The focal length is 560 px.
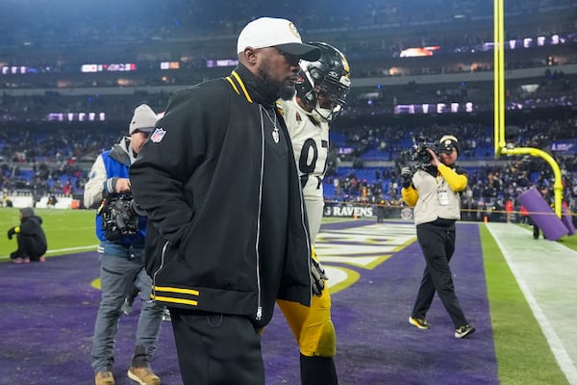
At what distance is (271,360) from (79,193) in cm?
4062

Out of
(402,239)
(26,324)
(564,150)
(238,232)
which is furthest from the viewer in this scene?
(564,150)

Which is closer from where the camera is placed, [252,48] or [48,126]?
[252,48]

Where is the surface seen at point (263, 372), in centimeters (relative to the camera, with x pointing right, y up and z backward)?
(-10, -68, -212)

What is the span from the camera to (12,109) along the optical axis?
2338 inches

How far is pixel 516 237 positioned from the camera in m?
19.2

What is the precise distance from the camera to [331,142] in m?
50.4

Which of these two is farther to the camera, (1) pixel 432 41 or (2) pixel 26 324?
(1) pixel 432 41

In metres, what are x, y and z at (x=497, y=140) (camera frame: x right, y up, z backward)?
(6.07, 1.52, -16.22)

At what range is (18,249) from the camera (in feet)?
34.5

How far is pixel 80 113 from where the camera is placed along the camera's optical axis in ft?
191

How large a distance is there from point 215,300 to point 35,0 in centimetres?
7504

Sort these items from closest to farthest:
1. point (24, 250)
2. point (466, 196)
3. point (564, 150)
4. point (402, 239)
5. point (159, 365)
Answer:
point (159, 365) < point (24, 250) < point (402, 239) < point (466, 196) < point (564, 150)

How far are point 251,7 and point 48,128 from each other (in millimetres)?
26056

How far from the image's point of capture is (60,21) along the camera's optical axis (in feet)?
217

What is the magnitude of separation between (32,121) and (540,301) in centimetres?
5907

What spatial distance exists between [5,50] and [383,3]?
42715 mm

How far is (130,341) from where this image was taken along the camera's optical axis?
502 cm

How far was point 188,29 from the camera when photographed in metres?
62.2

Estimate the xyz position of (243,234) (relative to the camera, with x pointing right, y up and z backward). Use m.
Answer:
(-0.17, -0.15, -2.07)

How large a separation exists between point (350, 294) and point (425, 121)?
1806 inches

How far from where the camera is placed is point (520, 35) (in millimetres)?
49406

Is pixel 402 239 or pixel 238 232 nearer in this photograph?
pixel 238 232
